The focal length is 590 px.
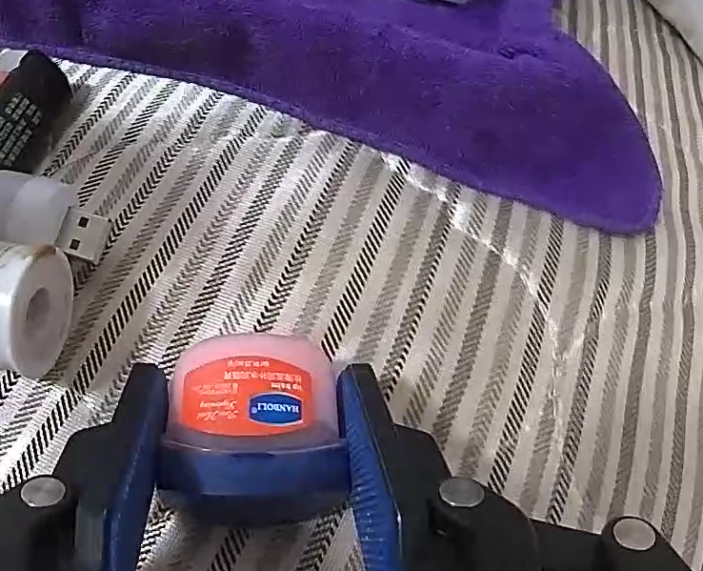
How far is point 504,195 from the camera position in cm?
16.5

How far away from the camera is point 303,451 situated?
0.333 feet

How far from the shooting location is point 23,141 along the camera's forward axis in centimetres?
14.6

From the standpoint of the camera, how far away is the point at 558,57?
141 mm

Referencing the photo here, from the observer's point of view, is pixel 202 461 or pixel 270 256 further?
pixel 270 256

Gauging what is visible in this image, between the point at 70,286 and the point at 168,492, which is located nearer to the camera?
the point at 168,492

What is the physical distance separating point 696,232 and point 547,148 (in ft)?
0.224

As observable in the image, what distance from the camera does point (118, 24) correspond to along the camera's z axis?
0.524 feet

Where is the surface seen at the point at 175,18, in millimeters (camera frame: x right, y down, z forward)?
(-49, -77, 152)

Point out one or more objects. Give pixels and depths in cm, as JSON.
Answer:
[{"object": "small pink balm jar", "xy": [248, 409], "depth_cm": 10.5}]

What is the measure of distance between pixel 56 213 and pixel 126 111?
0.057 metres

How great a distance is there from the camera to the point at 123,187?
153 millimetres

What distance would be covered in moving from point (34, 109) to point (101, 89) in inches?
1.08

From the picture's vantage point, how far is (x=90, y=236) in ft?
0.431

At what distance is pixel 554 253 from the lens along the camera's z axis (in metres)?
0.157

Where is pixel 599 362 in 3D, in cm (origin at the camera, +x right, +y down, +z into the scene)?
(6.5, 2.1, 14.2)

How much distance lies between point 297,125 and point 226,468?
110mm

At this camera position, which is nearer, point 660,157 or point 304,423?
point 304,423
